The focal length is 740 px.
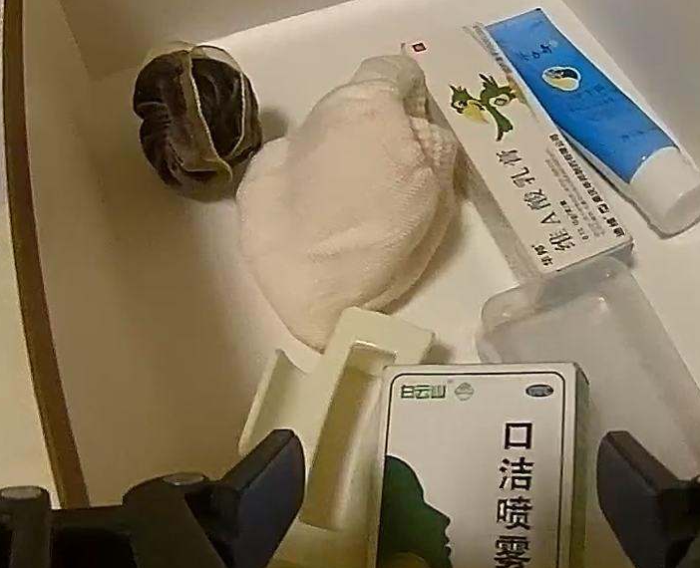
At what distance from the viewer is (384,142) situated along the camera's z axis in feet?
0.81

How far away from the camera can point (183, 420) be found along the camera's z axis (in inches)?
10.13

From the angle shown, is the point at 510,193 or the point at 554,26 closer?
the point at 510,193

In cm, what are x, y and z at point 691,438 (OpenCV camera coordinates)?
(11.9, 5.6, 24.0)

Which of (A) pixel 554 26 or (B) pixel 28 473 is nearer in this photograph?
(B) pixel 28 473

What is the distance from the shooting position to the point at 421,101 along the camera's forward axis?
0.28 meters

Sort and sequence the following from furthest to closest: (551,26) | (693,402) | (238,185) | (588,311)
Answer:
(551,26) > (238,185) > (588,311) > (693,402)

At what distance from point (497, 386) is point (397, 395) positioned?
0.094 feet

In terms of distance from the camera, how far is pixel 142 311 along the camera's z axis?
0.28 meters

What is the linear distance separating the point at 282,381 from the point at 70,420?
9.1 cm

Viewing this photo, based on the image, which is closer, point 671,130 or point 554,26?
point 671,130

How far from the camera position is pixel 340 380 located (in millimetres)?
235

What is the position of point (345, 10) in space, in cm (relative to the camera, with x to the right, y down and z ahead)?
(-0.5, -13.8, 36.0)

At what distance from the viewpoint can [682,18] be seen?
0.27 metres

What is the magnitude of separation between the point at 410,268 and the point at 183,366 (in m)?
0.09

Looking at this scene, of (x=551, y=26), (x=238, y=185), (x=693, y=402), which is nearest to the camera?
(x=693, y=402)

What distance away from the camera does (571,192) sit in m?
0.27

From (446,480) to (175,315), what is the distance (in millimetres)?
132

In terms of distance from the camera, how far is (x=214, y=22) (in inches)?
13.51

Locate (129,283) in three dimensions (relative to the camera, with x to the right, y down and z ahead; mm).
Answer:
(-85, 0, 279)

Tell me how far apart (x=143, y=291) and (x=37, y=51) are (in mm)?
101

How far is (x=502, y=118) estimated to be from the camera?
0.28 meters

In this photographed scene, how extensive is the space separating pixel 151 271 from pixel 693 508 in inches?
9.18
